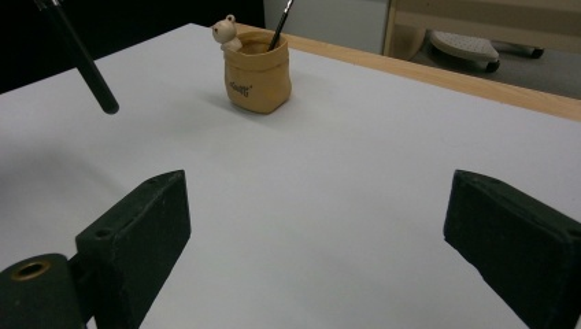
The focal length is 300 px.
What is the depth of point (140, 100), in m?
0.414
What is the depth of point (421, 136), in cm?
32.3
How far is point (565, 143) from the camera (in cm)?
30.1
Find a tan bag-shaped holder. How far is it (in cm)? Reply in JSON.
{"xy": [256, 78], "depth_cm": 33.8}
